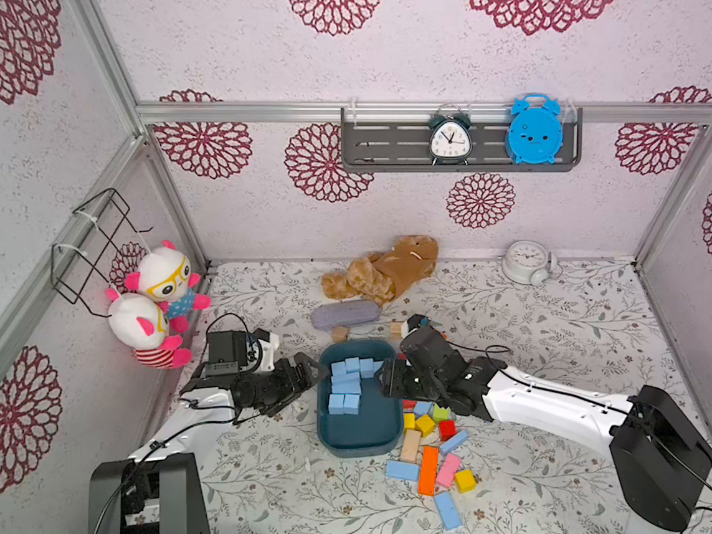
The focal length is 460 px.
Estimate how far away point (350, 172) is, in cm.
109.0
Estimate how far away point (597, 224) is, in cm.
119.8
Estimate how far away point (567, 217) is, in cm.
118.2
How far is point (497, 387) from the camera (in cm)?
60.6
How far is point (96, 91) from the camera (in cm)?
85.9
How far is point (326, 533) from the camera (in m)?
0.820
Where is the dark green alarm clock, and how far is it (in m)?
(451, 139), 0.918 m
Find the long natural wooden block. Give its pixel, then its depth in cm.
(410, 450), 88.7 cm
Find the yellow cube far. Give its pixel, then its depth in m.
(465, 481), 0.857 m
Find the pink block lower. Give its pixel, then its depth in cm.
(452, 463), 88.8 cm
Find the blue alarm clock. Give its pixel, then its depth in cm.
(534, 133), 91.6 cm
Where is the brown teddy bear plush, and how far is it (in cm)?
(378, 277), 105.6 cm
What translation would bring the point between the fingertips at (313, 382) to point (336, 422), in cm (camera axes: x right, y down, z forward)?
3.9, 8.9, 4.3
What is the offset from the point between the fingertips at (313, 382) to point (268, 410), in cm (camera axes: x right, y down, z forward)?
-6.6, 3.8, -7.7
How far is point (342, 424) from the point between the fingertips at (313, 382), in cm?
11.3
